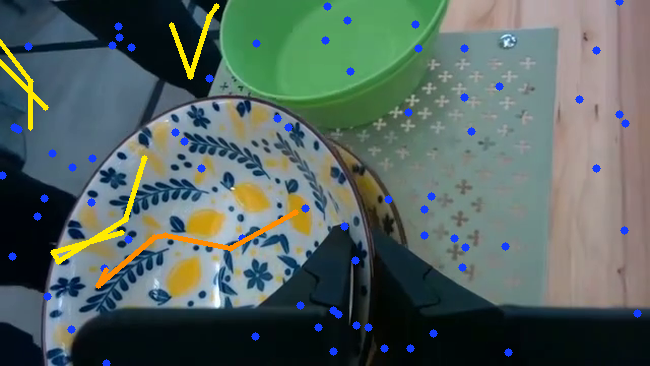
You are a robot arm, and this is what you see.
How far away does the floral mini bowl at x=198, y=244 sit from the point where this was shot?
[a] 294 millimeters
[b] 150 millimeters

[b]

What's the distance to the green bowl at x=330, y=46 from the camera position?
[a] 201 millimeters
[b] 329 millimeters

[a]

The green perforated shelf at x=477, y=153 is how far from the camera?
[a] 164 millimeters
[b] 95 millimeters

[a]

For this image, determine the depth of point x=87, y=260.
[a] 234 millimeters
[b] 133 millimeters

[b]

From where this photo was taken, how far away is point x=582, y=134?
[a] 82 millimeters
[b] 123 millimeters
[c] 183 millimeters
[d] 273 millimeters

[d]

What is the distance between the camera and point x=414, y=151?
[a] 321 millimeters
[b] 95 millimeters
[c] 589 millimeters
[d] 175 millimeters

[d]

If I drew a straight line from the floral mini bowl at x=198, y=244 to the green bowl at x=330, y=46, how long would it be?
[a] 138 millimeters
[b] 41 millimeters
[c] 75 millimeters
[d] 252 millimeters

[a]

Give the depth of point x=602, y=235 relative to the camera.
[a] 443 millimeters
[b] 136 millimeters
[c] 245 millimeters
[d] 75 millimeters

[c]

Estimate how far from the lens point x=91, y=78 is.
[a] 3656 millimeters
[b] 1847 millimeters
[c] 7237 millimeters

[b]

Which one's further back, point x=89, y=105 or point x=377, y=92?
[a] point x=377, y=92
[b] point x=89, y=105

[b]

